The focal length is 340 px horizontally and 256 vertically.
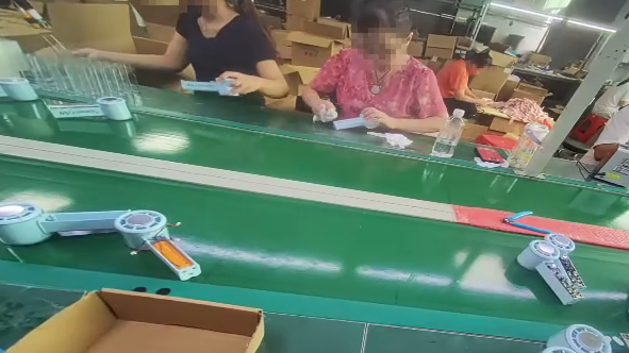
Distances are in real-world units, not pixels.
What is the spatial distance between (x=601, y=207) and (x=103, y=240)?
143.2 cm

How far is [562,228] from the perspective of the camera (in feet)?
2.17

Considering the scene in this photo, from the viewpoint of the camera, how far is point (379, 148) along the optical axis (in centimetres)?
108.2

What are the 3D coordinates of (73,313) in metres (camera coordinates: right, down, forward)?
(-0.241, 0.189, 0.385)

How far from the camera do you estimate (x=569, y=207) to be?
1154mm

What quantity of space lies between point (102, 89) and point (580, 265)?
1432mm

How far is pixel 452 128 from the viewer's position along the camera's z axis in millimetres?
1089

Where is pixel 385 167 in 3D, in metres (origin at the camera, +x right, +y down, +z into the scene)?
(0.297, -0.052, 1.393)

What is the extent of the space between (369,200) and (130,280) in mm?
444

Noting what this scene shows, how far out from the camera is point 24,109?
1174mm

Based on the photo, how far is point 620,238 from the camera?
0.65m

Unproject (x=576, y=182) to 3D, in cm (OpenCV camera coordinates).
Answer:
(81.9, 0.7, 91.2)

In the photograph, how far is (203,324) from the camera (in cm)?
38.8

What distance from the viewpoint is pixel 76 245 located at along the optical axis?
0.60 meters

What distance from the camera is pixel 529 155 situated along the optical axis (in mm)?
968
